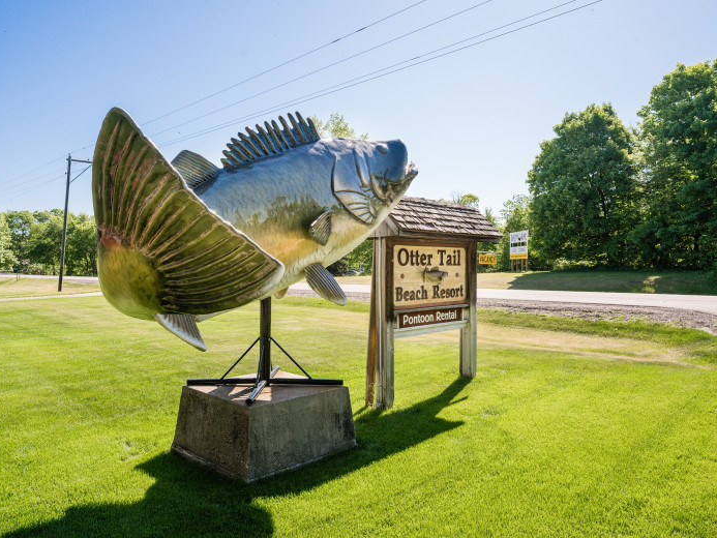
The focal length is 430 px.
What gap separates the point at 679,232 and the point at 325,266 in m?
28.6

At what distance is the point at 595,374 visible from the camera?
7.13m

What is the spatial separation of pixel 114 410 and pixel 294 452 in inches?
114

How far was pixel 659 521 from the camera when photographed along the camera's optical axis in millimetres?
3135

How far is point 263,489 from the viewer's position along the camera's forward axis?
10.9 ft

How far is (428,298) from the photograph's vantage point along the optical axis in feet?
20.5

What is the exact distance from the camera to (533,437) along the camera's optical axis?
179 inches

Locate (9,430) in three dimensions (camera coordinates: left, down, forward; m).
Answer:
(3.73, 1.73, 4.44)

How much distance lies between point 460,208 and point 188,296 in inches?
229

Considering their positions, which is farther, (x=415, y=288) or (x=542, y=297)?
(x=542, y=297)

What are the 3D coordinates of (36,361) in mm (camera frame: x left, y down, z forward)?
(5875, 1689, 7603)

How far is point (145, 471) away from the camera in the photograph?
3611mm

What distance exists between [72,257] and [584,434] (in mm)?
71656

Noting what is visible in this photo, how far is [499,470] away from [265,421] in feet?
6.84

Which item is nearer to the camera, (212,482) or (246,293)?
(246,293)

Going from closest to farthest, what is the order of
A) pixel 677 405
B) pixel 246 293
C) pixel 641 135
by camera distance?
pixel 246 293 < pixel 677 405 < pixel 641 135

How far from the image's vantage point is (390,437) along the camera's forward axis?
452cm

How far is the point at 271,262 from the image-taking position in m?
1.78

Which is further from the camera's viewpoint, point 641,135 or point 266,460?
point 641,135

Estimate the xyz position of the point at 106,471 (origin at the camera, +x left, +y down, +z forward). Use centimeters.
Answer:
(217, 174, 361)

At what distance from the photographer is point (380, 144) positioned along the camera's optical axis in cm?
287

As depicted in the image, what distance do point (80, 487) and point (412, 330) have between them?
4015 millimetres

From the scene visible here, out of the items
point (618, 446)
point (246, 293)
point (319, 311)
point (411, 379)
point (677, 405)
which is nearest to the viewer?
point (246, 293)
